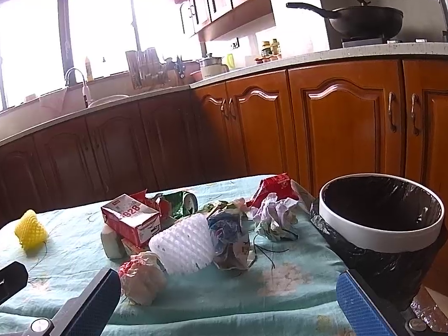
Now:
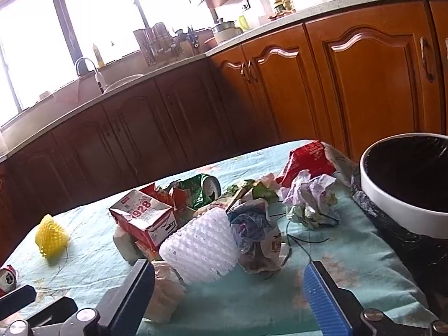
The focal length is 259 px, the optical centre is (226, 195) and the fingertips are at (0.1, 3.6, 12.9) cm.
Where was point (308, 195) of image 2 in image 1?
[274, 212]
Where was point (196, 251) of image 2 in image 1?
[177, 247]
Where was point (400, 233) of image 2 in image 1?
[349, 247]
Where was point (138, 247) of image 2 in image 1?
[123, 244]
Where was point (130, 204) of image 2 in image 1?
[121, 206]
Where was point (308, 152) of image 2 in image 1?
[276, 181]
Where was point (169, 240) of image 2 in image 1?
[156, 236]
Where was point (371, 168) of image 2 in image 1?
[328, 197]
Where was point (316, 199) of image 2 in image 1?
[280, 217]
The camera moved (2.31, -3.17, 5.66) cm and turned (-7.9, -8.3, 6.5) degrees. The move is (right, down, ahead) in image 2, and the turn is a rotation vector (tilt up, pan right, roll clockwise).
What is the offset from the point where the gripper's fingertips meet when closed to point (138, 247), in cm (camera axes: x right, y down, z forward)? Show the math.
In image 1: (123, 244)
Lens distortion: too large to triangulate
Depth by eye ~ 31.1 cm
Right of the camera ~ -11.2 cm
Down from the camera ~ 6.6 cm
From the fingertips = (right, down, depth) - fingertips = (-11.2, 6.6, 31.1) - (0.1, 3.6, 12.9) = (-11.3, 3.0, 18.2) cm
Would closing now pinch that exact spot? no
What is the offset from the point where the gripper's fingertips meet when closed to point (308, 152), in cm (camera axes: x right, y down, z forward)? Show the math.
In image 1: (276, 181)
Lens distortion: too large to triangulate
Depth by eye ~ 32.6 cm
Right of the camera ~ 10.8 cm
Down from the camera ~ -5.7 cm
From the fingertips = (right, down, depth) - fingertips = (10.8, -5.7, 32.6) - (0.1, 3.6, 12.9) = (10.7, -9.3, 19.7) cm
Would closing now pinch that exact spot? no
